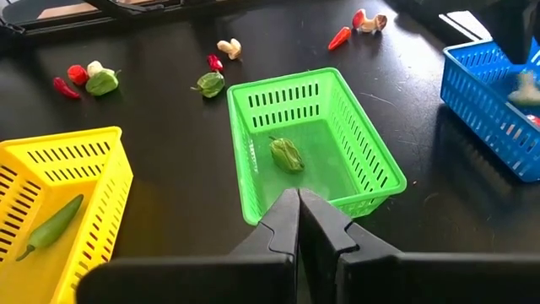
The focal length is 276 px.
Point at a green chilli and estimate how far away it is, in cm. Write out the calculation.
Pixel: (51, 225)
Opposite edges: (44, 221), (58, 238)
Apparent size = sqrt((58 - 44)^2 + (238 - 221)^2) = 22 px
True size ≈ 1.9 cm
Distance from the camera = focal length * true size / apparent size = 276 * 1.9 / 22 = 23.8 cm
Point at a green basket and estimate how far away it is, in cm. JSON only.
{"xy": [316, 144], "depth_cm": 29.1}
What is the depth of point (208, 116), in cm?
33.9
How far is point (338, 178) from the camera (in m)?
0.261
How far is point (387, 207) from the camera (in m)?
0.241
